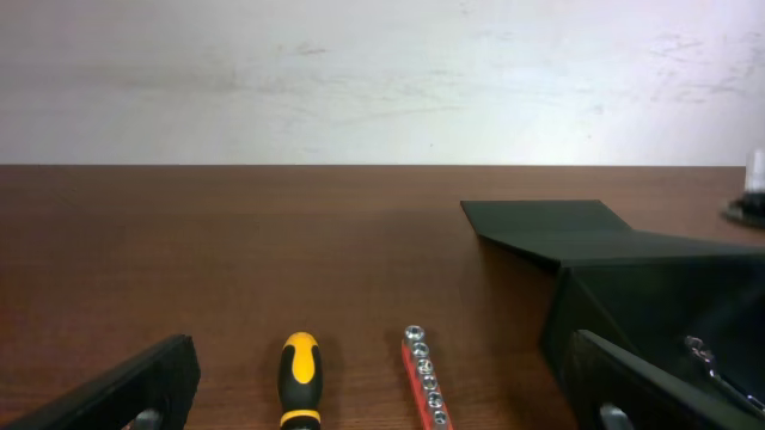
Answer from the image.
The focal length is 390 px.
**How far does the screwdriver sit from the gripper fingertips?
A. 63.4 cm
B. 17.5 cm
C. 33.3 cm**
B. 17.5 cm

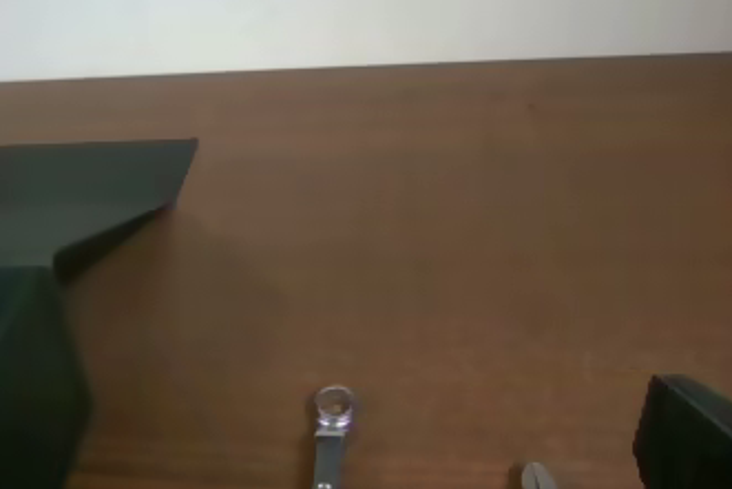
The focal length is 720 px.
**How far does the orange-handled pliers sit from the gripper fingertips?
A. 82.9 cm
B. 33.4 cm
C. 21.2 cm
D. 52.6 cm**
C. 21.2 cm

